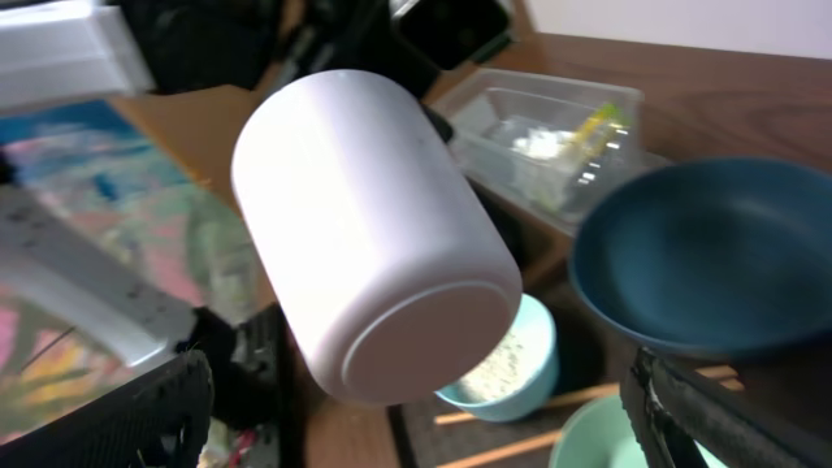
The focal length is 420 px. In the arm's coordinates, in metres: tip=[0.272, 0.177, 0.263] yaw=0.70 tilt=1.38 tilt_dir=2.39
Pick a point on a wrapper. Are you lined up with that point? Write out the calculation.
Wrapper: at (592, 125)
Spot straight below the gripper: below the image
Gap right in the image ≈ 0.115 m
Gap up in the image ≈ 0.387 m
Image right, in the arm's axes = (cos(yaw), sin(yaw)) = (cos(0.70), sin(0.70)) = (0.765, 0.644)
Image up, in the arm's axes = (-sin(yaw), cos(yaw)) = (-0.644, 0.765)
Move = gap right × image right + gap up × image up = 0.115 × (0.765, 0.644) + 0.387 × (-0.644, 0.765) = (-0.161, 0.370) m
Target = tip + move = (0.272, 0.177) + (-0.161, 0.370) = (0.111, 0.547) m
Length of the move = √((-0.161)² + 0.370²) = 0.404 m
Lined up (within 0.02 m)? 0.404 ≥ 0.02, so no
